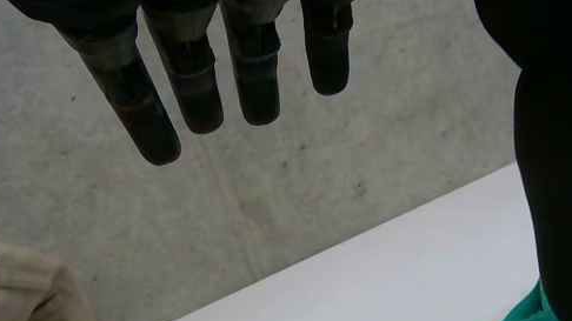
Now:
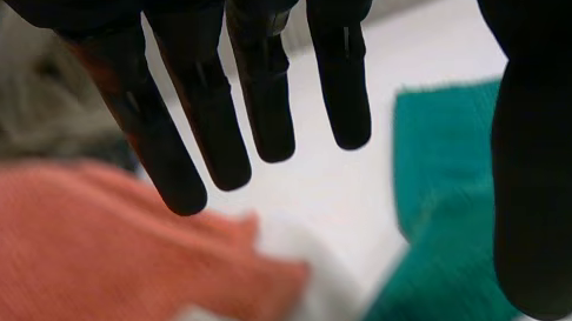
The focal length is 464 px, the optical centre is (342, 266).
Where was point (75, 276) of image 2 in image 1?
out of view
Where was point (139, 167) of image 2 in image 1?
out of view
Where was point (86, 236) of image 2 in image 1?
out of view
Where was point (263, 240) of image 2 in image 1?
out of view
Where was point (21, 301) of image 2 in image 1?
out of view
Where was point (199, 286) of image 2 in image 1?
out of view
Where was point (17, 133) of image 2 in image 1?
out of view
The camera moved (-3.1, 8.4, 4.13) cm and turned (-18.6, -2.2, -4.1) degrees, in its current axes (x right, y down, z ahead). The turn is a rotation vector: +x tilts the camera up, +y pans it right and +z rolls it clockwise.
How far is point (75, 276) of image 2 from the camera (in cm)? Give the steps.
Same point in image 1: out of view, so can't triangulate
Depth ~ 23.4 cm
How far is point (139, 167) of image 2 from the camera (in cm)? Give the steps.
Same point in image 1: out of view, so can't triangulate
Depth ~ 42.1 cm
